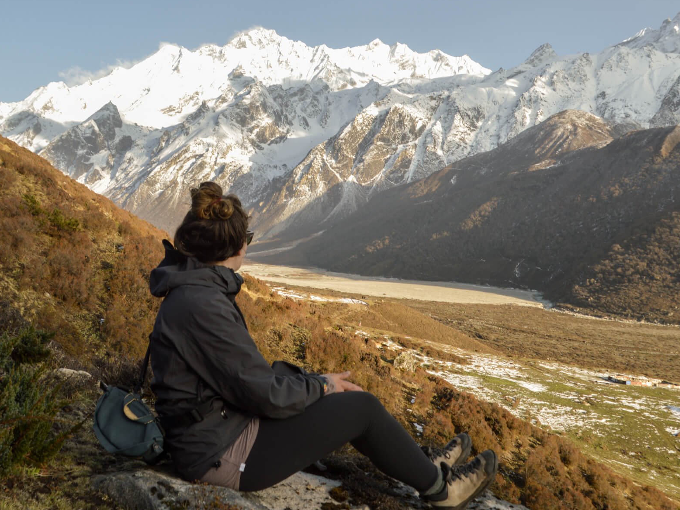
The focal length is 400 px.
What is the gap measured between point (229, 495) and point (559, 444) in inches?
284

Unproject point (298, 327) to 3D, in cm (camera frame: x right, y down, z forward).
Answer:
(-106, 191, 1044)

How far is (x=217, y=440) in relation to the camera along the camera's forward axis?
2438mm

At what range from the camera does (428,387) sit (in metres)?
8.58

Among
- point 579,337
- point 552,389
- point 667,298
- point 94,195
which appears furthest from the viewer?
point 667,298

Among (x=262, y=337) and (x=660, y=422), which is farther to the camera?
(x=660, y=422)

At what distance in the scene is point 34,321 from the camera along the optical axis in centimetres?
700

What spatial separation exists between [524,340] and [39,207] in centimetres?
2721

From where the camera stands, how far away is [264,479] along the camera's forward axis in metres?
2.53

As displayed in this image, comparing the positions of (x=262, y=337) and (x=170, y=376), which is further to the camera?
(x=262, y=337)

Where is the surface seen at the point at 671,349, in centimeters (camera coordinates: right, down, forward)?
(2440, 695, 2866)

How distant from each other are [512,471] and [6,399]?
21.3 feet

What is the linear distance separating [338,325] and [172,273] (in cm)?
1188

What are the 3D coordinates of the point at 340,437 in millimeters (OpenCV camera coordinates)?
(2, 1221, 2663)

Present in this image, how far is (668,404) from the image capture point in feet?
42.4

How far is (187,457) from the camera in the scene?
8.13 ft

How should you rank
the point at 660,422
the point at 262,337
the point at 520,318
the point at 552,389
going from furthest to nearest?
the point at 520,318
the point at 552,389
the point at 660,422
the point at 262,337

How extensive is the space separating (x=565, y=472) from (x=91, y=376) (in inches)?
285

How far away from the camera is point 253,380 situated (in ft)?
7.47

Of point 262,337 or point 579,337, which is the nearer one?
point 262,337

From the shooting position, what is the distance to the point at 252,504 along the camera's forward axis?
2.47m

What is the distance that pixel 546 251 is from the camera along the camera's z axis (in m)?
74.6

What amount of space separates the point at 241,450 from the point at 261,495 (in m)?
0.53
